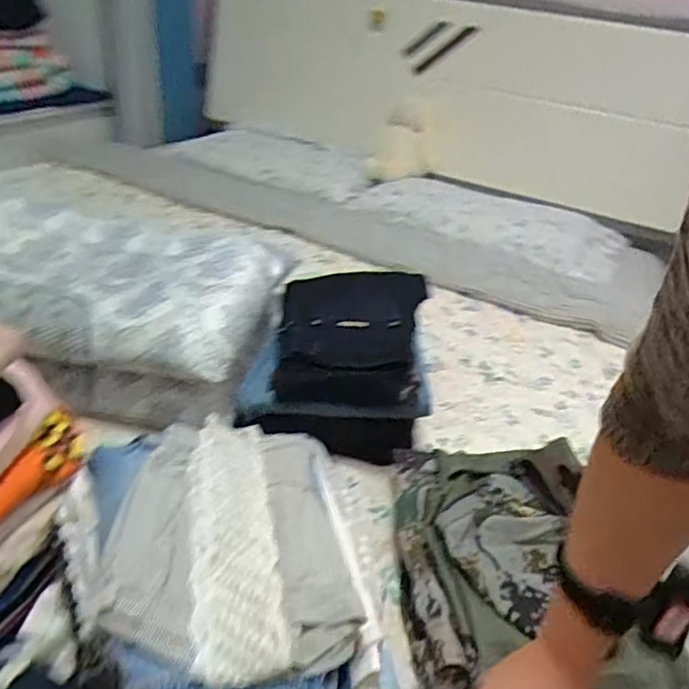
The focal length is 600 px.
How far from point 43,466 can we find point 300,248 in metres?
0.93

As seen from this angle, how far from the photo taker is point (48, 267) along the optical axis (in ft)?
3.18

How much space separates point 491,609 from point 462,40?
1.47 m

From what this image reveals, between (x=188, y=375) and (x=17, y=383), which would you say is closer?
(x=17, y=383)

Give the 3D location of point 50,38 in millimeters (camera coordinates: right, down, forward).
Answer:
(-788, -818, 1594)

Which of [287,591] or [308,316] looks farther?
[308,316]

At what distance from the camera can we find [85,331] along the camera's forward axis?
827 millimetres

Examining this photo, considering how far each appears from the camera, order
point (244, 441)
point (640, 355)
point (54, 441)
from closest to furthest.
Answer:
point (640, 355)
point (54, 441)
point (244, 441)

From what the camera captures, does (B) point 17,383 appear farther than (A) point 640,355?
Yes

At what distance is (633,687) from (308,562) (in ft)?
1.15

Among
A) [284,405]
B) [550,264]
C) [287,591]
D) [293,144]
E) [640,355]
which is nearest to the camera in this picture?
[640,355]

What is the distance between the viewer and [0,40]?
1526 millimetres

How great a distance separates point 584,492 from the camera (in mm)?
439

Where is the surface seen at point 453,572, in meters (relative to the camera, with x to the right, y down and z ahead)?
(0.116, 0.243, 0.635)

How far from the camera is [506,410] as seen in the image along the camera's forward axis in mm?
1047

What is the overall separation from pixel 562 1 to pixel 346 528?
2.988 feet

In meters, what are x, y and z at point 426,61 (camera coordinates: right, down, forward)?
(0.232, -0.796, 1.679)

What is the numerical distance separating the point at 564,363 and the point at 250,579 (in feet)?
2.70

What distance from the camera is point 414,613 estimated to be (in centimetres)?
64.8

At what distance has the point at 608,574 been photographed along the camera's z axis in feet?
1.42

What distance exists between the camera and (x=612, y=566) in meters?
0.43

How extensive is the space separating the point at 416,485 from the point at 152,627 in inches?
14.85

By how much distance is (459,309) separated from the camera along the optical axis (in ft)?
4.27
